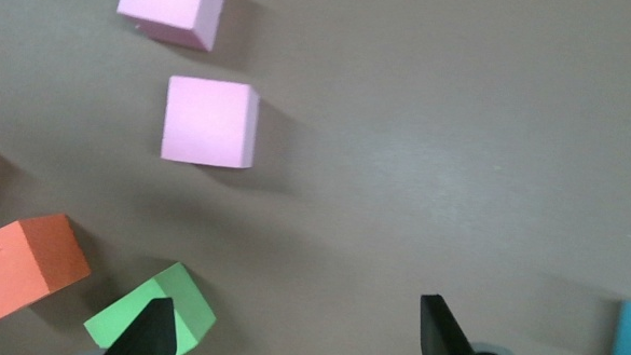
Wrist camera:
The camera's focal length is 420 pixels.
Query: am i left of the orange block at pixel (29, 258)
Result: no
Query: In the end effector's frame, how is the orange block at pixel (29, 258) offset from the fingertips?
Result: left 20.5 cm, down 3.6 cm and forward 13.8 cm
